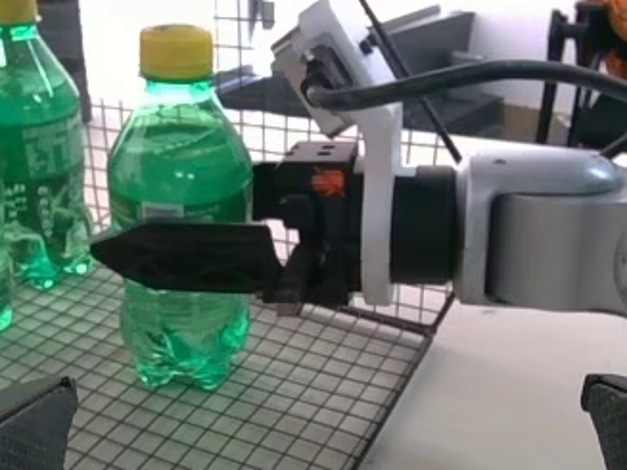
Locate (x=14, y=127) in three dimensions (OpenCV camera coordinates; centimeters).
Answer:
(-14.9, -5.3, 37.6)

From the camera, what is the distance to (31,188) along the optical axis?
39.1 cm

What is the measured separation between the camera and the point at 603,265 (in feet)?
0.89

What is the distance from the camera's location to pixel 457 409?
0.35 m

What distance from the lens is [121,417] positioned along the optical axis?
1.064 feet

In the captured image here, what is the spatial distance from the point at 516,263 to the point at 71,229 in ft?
0.82

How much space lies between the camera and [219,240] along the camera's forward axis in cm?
28.2

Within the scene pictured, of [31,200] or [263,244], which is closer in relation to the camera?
[263,244]

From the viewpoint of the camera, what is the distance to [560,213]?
0.886 feet

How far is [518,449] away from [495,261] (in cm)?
9.1

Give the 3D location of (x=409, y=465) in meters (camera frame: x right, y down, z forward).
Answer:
(0.039, 0.096, 0.309)

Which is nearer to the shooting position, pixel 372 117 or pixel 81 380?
pixel 372 117

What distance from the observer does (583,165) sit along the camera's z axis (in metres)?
0.28

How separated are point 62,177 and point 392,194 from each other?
0.20 meters

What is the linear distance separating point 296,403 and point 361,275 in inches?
3.28

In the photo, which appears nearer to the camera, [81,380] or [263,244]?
[263,244]

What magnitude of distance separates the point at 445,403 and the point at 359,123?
145 mm

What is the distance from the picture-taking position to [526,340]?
405 millimetres

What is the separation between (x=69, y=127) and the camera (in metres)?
0.40

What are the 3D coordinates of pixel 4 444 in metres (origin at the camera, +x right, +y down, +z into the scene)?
(-0.032, 0.022, 0.074)
